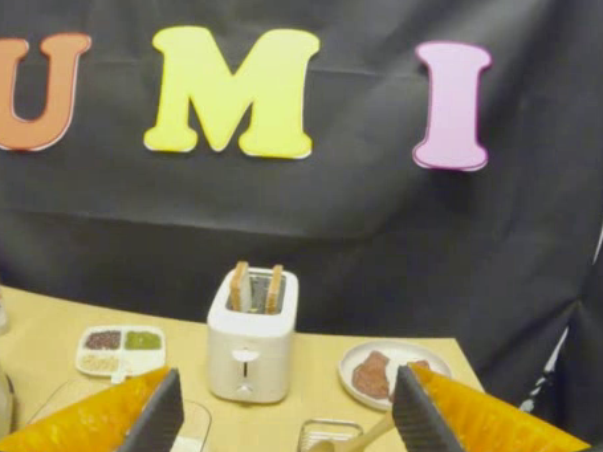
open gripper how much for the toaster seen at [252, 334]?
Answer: Best guess: 0.117 m.
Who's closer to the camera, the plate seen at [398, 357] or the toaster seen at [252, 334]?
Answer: It's the toaster.
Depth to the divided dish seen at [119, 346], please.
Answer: It's about 0.708 m away.
